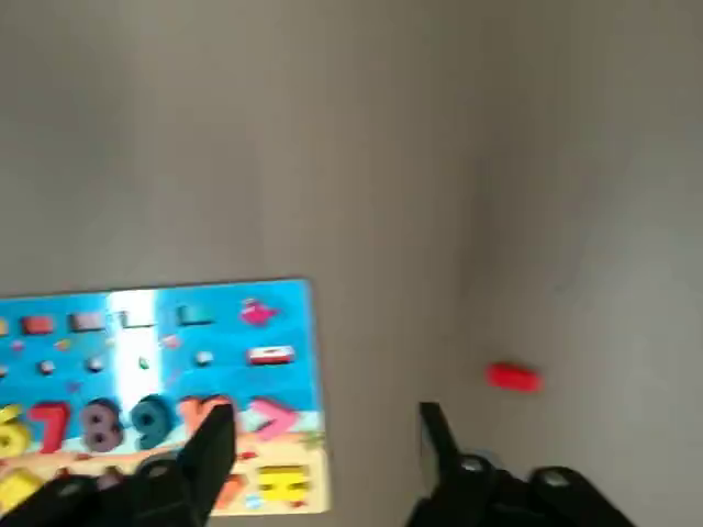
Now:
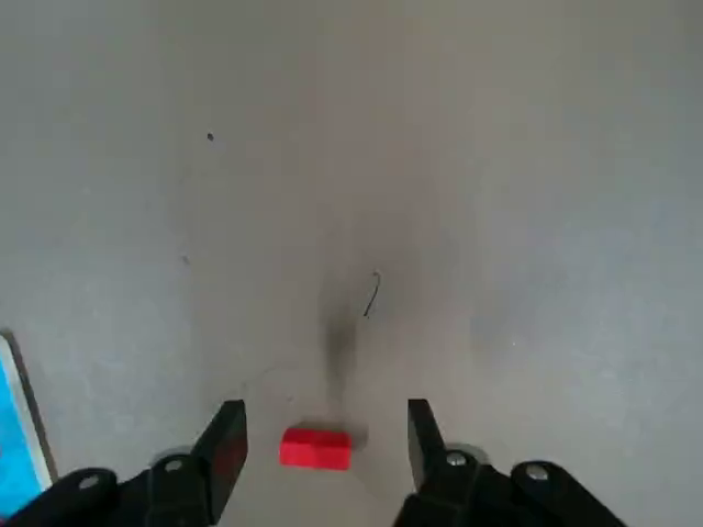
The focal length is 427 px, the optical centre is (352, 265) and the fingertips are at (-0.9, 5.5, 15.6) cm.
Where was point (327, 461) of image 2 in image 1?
[523, 385]
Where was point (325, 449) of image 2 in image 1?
[519, 376]
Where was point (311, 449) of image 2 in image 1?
[510, 376]
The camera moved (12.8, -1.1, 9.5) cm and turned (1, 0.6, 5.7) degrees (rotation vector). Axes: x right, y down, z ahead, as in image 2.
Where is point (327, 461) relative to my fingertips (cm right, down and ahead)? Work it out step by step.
Match in image 1: (523, 385)
Lens distortion: small
With the camera's turn undone = (523, 385) rotated by (-1, -0.6, -5.7) degrees = (530, 375)
Parallax in x = 530 − 327 = 203 px
Pixels from centre = 530 − 352 = 178 px
Depth = (focal length × move right − pixels from centre × move ahead) / parallax = (427 × 12.8 − 178 × 9.5) / 203 = (5465.6 − 1691) / 203 = 3774.6 / 203 = 18.6 cm
Right of the camera = (x − centre x) × depth / focal length = (327 − 352) × 18.6 / 427 = -1.1 cm
Down from the camera = (y − centre y) × depth / focal length = (461 − 265) × 18.6 / 427 = 8.5 cm
From the fingertips = (right, down, depth) − fingertips = (-1.1, 8.5, 18.6) − (-0.9, 5.5, 15.6) = (-0.2, 3.0, 3.0) cm
Between the fingers? no
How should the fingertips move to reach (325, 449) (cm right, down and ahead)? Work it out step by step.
Match in image 1: (519, 376)
Lens distortion: small
With the camera's turn undone = (519, 376) rotated by (-1, -0.6, -5.7) degrees = (525, 367)
Parallax in x = 525 − 325 = 200 px
Pixels from centre = 525 − 352 = 173 px
Depth = (focal length × move right − pixels from centre × move ahead) / parallax = (427 × 12.8 − 173 × 9.5) / 200 = (5465.6 − 1643.5) / 200 = 3822.1 / 200 = 19.1 cm
Right of the camera = (x − centre x) × depth / focal length = (325 − 352) × 19.1 / 427 = -1.2 cm
Down from the camera = (y − centre y) × depth / focal length = (449 − 265) × 19.1 / 427 = 8.2 cm
From the fingertips = (right, down, depth) − fingertips = (-1.2, 8.2, 19.1) − (-0.9, 5.5, 15.6) = (-0.3, 2.7, 3.5) cm
Between the fingers? no
